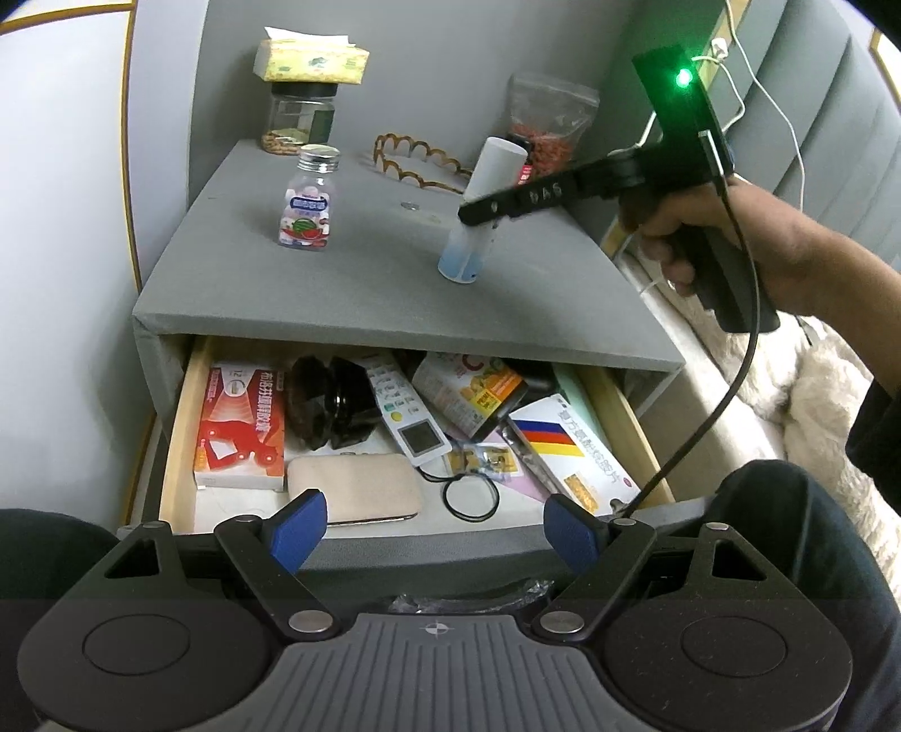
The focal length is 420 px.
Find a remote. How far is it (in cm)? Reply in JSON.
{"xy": [409, 414], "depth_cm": 37.8}
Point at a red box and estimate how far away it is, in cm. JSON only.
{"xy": [240, 425], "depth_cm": 30.4}
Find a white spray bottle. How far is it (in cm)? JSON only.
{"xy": [495, 169], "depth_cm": 25.7}
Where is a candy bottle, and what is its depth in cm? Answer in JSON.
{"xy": [307, 197], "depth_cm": 26.7}
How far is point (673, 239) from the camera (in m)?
0.231
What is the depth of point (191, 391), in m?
0.274
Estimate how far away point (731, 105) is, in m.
0.333
